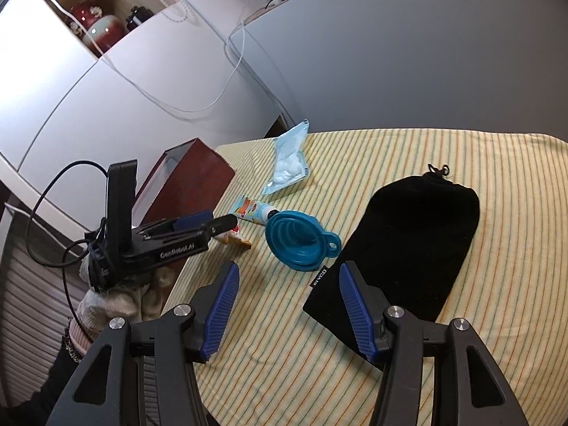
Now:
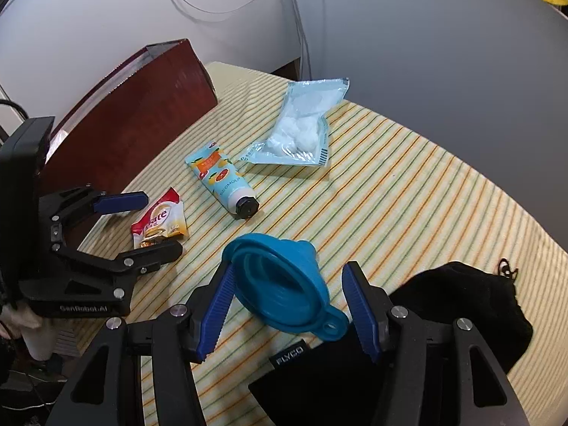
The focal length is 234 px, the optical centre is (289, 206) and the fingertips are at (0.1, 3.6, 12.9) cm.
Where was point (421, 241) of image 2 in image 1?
[377, 186]
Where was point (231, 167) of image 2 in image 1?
[258, 202]
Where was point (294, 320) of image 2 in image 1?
[313, 260]
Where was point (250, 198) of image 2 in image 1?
[274, 210]
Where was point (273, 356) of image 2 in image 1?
[311, 283]
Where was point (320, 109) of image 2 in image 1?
[296, 147]
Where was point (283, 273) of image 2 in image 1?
[301, 234]
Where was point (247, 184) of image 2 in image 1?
[270, 205]
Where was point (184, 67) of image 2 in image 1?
[202, 157]
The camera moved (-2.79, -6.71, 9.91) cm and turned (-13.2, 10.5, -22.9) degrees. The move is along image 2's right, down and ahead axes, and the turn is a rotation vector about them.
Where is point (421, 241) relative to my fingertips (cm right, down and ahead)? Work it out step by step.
Match in image 1: (377, 186)
Lens distortion: large, but it has little effect on this depth
Without the rotation = (377, 186) rotated by (13.2, -10.5, 22.9) degrees = (345, 161)
Disparity in y = 161 - 241 = -80 px
Pixels from centre = 161 - 206 = -45 px
Depth = (focal length · move down - pixels from centre · move ahead) / disparity = (234 · (-6.71) - (-45) · 9.91) / (-80) = (-1570.14 - (-445.95)) / (-80) = -1124.19 / (-80) = 14.1 cm
Right of the camera ≈ 9.1 cm
Down from the camera ≈ 2.4 cm
From the fingertips = (right, down, depth) - fingertips = (9.1, 2.4, 14.1) - (0.1, 3.6, 12.9) = (9.0, -1.2, 1.2) cm
Is that point where the fingertips would close? no
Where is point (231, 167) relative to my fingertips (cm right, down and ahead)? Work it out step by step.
Match in image 1: (258, 202)
Lens distortion: small
Without the rotation = (258, 202) rotated by (13.2, -10.5, 22.9) degrees = (227, 125)
Disparity in y = 125 - 167 = -42 px
Pixels from centre = 125 - 206 = -81 px
Depth = (focal length · move down - pixels from centre · move ahead) / disparity = (234 · (-6.71) - (-81) · 9.91) / (-42) = (-1570.14 - (-802.71)) / (-42) = -767.43 / (-42) = 18.3 cm
Right of the camera = (x - centre x) · depth / focal length = (231 - 289) · 18.3 / 234 = -4.5 cm
Down from the camera = (y - centre y) · depth / focal length = (167 - 206) · 18.3 / 234 = -3.1 cm
From the fingertips = (right, down, depth) - fingertips = (-4.5, -3.1, 18.3) - (0.1, 3.6, 12.9) = (-4.6, -6.7, 5.4) cm
Is that point where the fingertips would close? no
